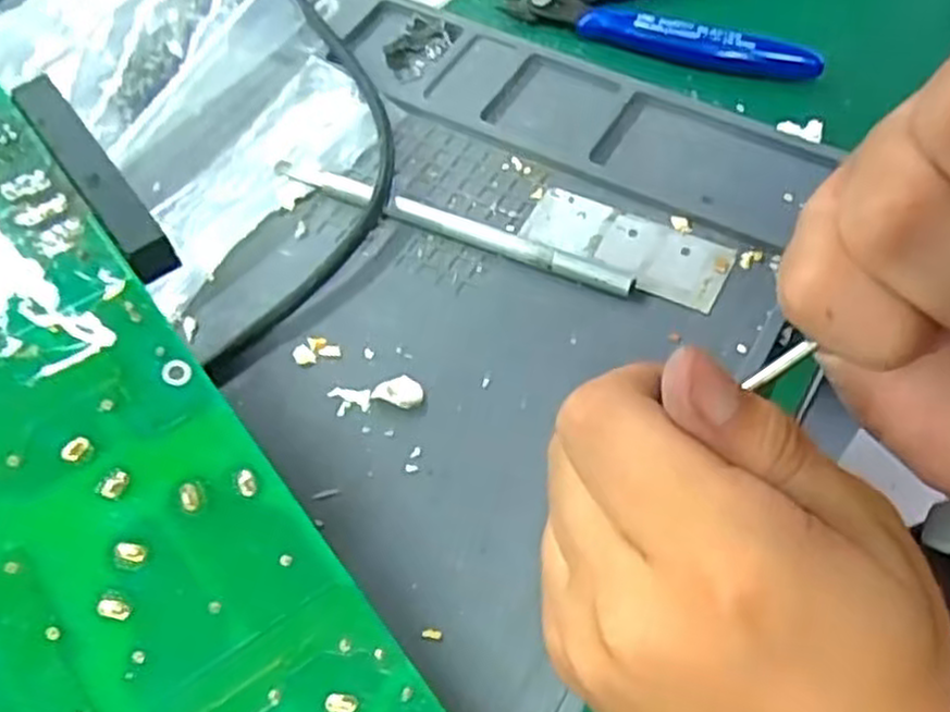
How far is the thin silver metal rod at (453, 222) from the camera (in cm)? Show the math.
Endpoints: (277, 166), (635, 289)
Physical size ≈ 12.6 cm
Size in the image = √((635 − 277)² + (289 − 166)²) = 379 px
Focal length ≈ 820 px
Distance from the camera = focal length × physical size ÷ size in the image = 820 × 12.6 ÷ 379 = 27.3 cm
